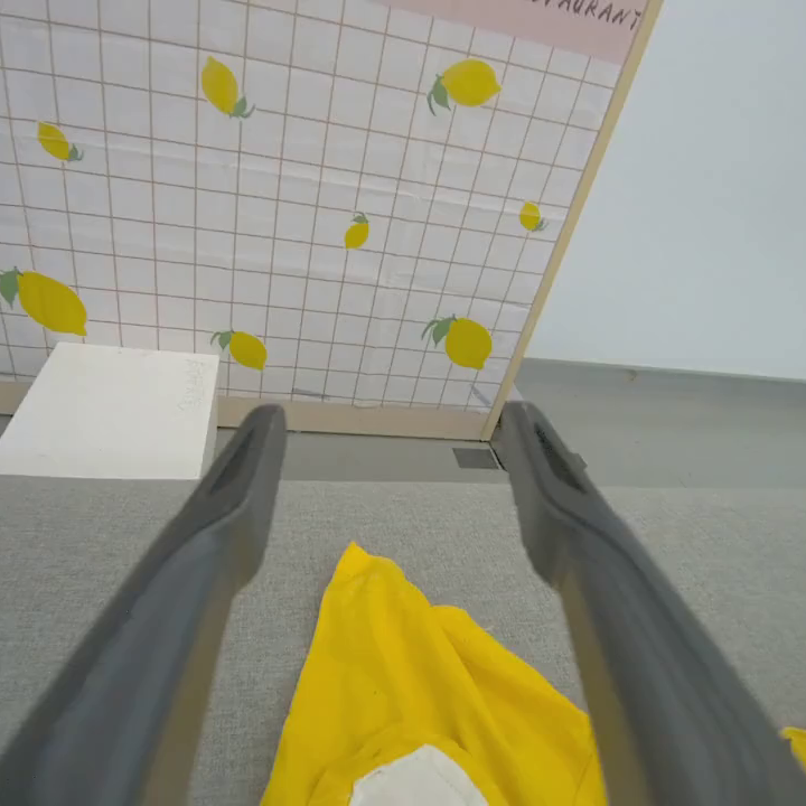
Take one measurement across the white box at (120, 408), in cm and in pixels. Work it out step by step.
Real size ~ 23.2 cm
Edge pixels: (20, 404), (216, 413)
Size in pixels = sqrt((216 - 20)**2 + (413 - 404)**2) = 196 px
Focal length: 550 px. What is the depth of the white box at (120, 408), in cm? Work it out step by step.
Distance from the camera = focal length * real size / size in pixels = 550 * 23.2 / 196 = 65.1 cm
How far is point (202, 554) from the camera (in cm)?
7.5
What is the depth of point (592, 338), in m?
1.122
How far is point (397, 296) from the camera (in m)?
0.787
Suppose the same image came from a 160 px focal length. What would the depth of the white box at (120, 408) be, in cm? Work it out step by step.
Distance from the camera = focal length * real size / size in pixels = 160 * 23.2 / 196 = 18.9 cm
